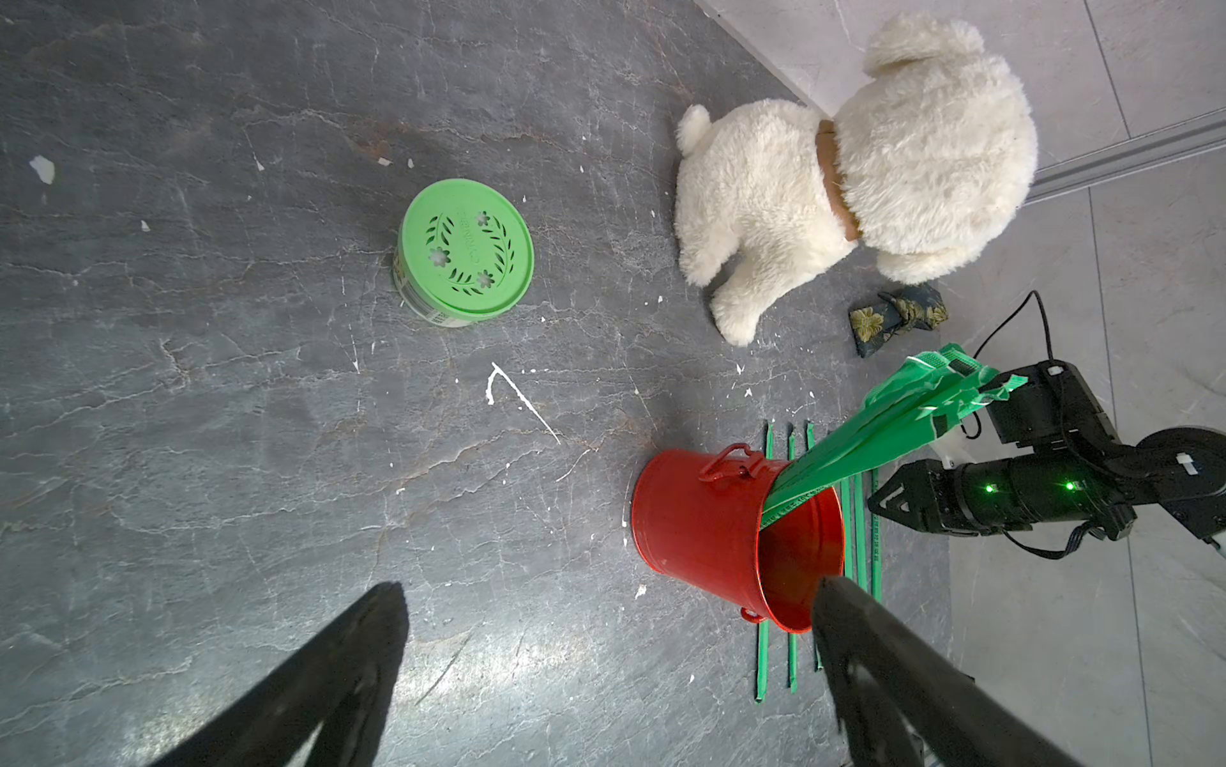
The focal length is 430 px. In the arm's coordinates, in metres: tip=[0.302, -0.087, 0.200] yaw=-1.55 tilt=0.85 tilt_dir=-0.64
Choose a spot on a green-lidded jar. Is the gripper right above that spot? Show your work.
Green-lidded jar: at (461, 267)
Going straight down, the gripper lands at: (427, 509)
Error right in the picture ~ -0.003 m
Error up in the picture ~ 0.117 m
Picture right, in the arm's axes = (cos(yaw), sin(yaw)) = (cos(-1.55), sin(-1.55)) = (0.021, -1.000)
Picture up, in the arm's axes = (-sin(yaw), cos(yaw)) = (1.000, 0.021)
Move = error right * picture right + error up * picture up = -0.003 * (0.021, -1.000) + 0.117 * (1.000, 0.021) = (0.117, 0.005) m
Target = tip + move = (0.302, -0.087) + (0.117, 0.005) = (0.419, -0.082) m
Length of the move = sqrt(0.117**2 + 0.005**2) = 0.117 m
Lined up (within 0.02 m)? 0.117 >= 0.02, so no
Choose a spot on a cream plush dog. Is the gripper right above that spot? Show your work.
Cream plush dog: at (917, 179)
Going straight down, the gripper lands at: (427, 509)
Error right in the picture ~ 0.237 m
Error up in the picture ~ 0.185 m
Picture right, in the arm's axes = (cos(yaw), sin(yaw)) = (cos(-1.55), sin(-1.55)) = (0.021, -1.000)
Picture up, in the arm's axes = (-sin(yaw), cos(yaw)) = (1.000, 0.021)
Move = error right * picture right + error up * picture up = 0.237 * (0.021, -1.000) + 0.185 * (1.000, 0.021) = (0.190, -0.233) m
Target = tip + move = (0.302, -0.087) + (0.190, -0.233) = (0.492, -0.320) m
Length of the move = sqrt(0.190**2 + (-0.233)**2) = 0.301 m
Lined up (within 0.02 m)? 0.301 >= 0.02, so no
